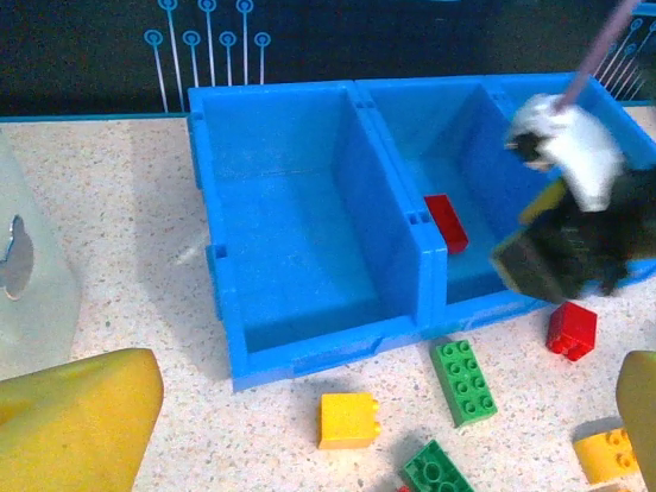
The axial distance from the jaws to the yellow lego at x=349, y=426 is 15.5 centimeters.
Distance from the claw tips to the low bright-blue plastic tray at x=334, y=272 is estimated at 35.0 centimeters.
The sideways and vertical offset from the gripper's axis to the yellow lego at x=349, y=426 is 2.6 centimeters left and 21.8 centimeters down.
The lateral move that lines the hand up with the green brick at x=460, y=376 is 6.1 centimeters right.
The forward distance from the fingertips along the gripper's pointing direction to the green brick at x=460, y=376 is 21.0 centimeters.
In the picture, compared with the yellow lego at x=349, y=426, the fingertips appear higher.
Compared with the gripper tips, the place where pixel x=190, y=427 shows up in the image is lower.
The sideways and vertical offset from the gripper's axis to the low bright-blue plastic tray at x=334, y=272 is 5.0 centimeters left and 18.3 centimeters down.
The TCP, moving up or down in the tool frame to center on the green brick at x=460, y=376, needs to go 22.6 centimeters down.
